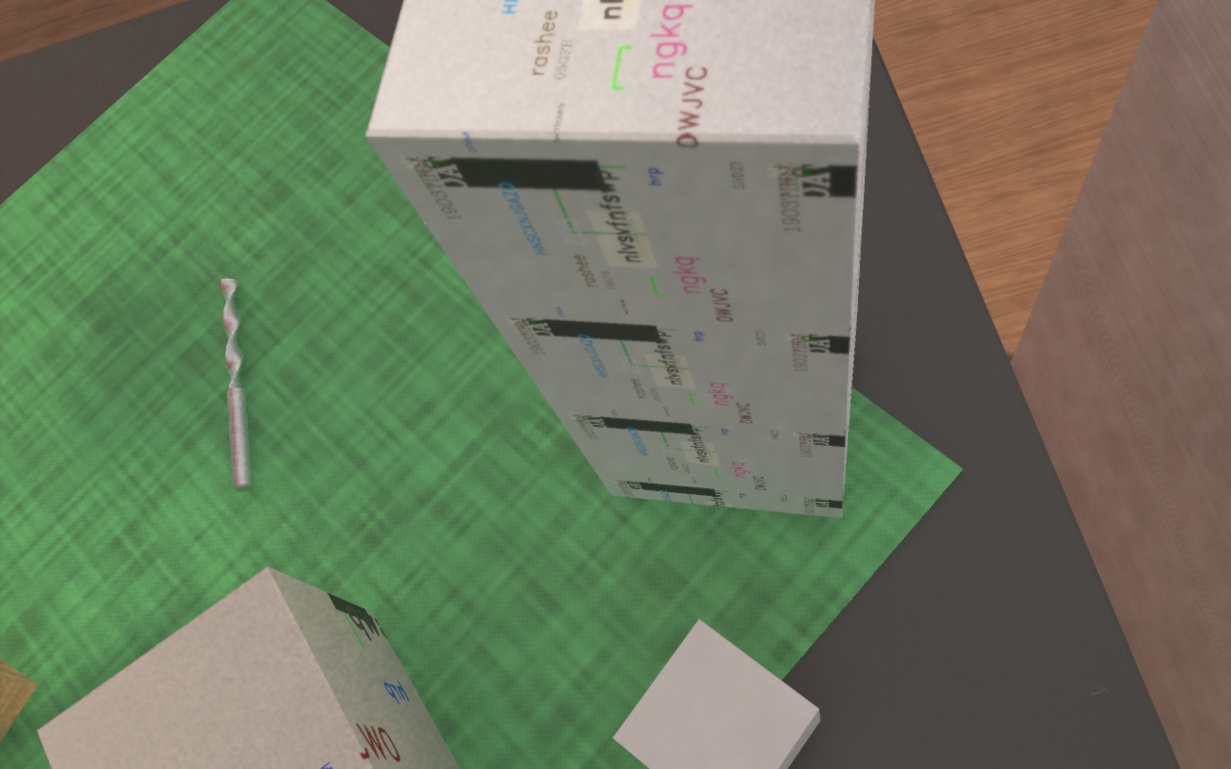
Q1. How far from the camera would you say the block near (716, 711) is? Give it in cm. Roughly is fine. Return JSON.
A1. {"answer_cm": 26}

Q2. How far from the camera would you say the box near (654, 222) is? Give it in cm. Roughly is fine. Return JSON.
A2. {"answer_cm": 16}

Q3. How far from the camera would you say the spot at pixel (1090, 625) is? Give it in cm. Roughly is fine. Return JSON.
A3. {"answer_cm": 29}

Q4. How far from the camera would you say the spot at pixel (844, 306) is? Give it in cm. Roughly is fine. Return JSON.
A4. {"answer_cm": 18}

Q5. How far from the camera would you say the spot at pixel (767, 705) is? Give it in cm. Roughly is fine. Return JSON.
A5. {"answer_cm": 26}

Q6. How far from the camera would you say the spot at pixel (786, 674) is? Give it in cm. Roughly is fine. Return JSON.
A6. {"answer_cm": 30}

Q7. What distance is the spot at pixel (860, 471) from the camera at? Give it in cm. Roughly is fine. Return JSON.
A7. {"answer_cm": 32}

